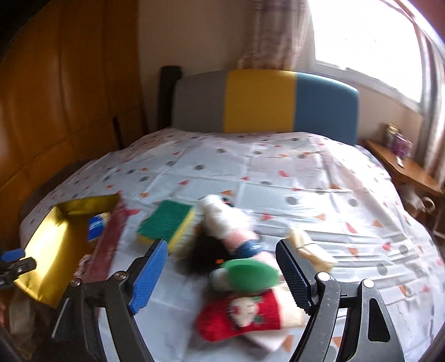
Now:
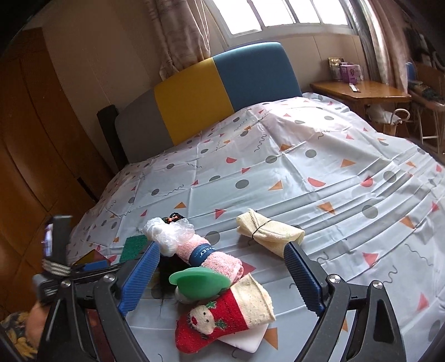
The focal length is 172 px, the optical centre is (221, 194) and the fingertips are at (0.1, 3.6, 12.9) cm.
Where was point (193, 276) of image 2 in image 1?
[254, 267]
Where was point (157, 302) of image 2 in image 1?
[180, 278]
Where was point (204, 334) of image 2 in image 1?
[237, 325]
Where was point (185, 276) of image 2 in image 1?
[245, 265]
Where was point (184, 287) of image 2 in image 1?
[239, 275]
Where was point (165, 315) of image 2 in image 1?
[187, 295]
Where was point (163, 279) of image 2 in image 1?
[196, 257]
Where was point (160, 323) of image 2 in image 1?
[178, 301]
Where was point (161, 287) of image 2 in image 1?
[191, 264]
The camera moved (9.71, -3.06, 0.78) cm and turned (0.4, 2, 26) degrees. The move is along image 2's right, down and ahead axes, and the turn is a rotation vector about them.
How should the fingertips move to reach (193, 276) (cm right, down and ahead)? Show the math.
Same point in image 1: (254, 267)
Lens distortion: too large to triangulate
Depth ≈ 17.6 cm
Right of the camera ≈ -3.1 cm
Down from the camera ≈ 9.2 cm
Offset = (right, down, depth) − fingertips = (-3.1, 9.2, 17.6) − (0.1, 3.6, 12.9) = (-3.2, 5.6, 4.7) cm
If I closed now, would that point be between the fingertips? no
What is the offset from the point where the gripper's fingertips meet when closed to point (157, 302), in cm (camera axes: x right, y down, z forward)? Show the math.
Same point in image 1: (180, 278)
Lens distortion: too large to triangulate
Depth ≈ 22.7 cm
Right of the camera ≈ -10.6 cm
Down from the camera ≈ 17.9 cm
Offset = (right, down, depth) − fingertips = (-10.6, 17.9, 22.7) − (0.1, 3.6, 12.9) = (-10.7, 14.3, 9.8) cm
If I closed now, would that point be between the fingertips? no
